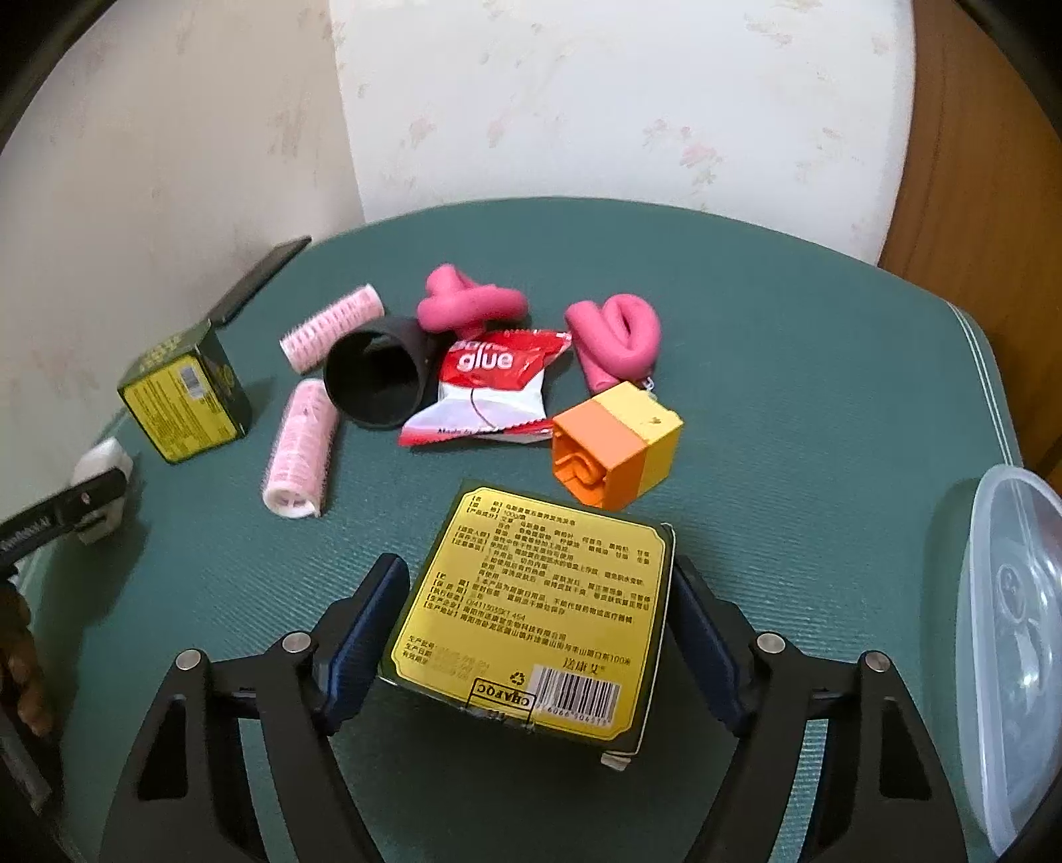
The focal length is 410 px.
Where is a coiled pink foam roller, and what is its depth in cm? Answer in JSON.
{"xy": [458, 304], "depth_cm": 18.7}
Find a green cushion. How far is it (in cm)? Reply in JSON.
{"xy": [838, 403], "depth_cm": 17.5}
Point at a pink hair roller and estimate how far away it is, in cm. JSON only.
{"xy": [307, 342], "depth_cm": 21.9}
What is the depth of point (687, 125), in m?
0.365
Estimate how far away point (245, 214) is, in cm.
34.1
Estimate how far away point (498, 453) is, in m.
0.179
